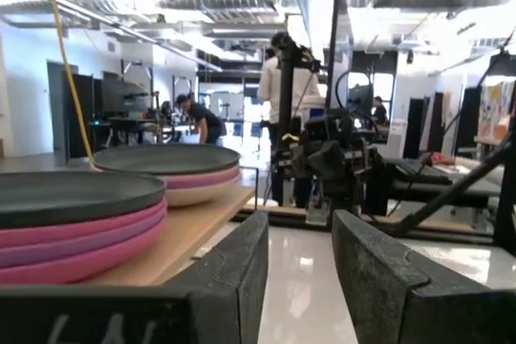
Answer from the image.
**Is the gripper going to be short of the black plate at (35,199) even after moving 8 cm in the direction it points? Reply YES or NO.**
YES

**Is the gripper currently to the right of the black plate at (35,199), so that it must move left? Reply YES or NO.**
YES

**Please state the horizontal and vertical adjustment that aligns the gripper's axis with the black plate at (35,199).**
left: 22.9 cm and down: 6.2 cm

